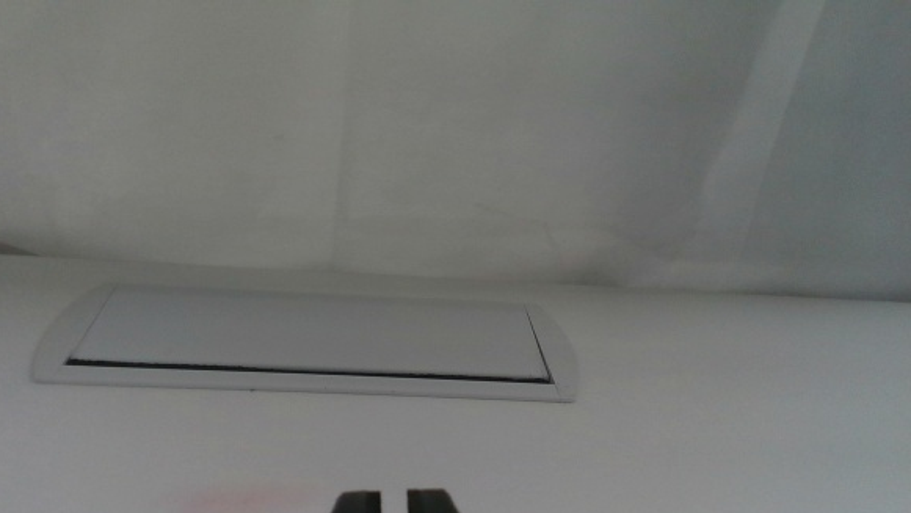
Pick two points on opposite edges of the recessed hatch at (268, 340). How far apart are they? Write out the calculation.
True size ≈ 34.3 cm
Endpoints: (47, 332), (571, 351)
Size in pixels = sqrt((571 - 47)^2 + (351 - 332)^2) = 524 px
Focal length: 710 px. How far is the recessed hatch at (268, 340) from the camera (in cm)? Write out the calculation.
Depth = focal length * true size / size in pixels = 710 * 34.3 / 524 = 46.5 cm
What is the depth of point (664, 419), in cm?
42.8
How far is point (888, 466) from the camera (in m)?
0.41
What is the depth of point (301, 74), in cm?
48.3
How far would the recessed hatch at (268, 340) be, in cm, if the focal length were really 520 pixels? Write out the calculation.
Depth = focal length * true size / size in pixels = 520 * 34.3 / 524 = 34.0 cm
